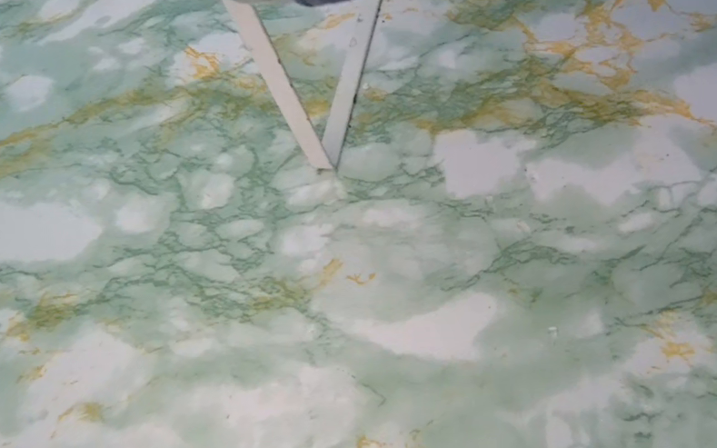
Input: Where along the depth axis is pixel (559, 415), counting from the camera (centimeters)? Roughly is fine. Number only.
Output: 24
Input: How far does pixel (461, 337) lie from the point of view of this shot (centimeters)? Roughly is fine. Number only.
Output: 27
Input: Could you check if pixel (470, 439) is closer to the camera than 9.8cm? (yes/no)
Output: no
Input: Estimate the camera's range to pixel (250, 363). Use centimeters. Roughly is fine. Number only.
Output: 29
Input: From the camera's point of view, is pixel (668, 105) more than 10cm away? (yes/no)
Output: yes
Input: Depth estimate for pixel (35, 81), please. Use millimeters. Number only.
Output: 438
